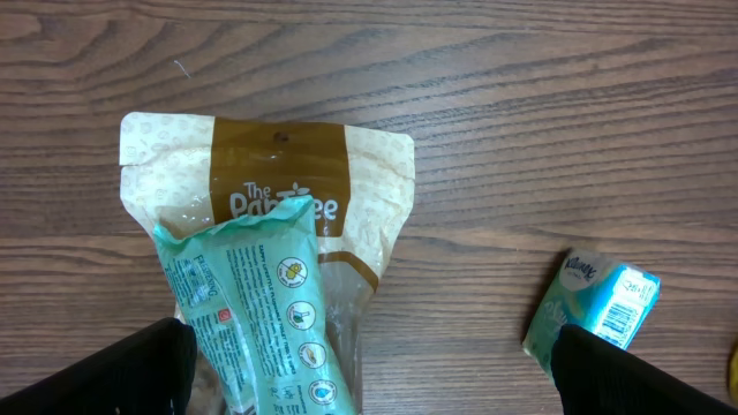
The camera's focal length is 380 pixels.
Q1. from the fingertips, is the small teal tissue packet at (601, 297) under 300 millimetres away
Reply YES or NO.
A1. YES

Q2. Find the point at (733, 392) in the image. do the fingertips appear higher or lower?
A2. higher

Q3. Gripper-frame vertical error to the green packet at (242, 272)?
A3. down: 23 millimetres

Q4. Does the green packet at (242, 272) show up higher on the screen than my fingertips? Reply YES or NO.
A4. YES

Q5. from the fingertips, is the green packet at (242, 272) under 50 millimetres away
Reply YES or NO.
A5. NO

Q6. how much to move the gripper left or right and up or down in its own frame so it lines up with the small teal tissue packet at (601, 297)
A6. right: 122 millimetres; down: 56 millimetres

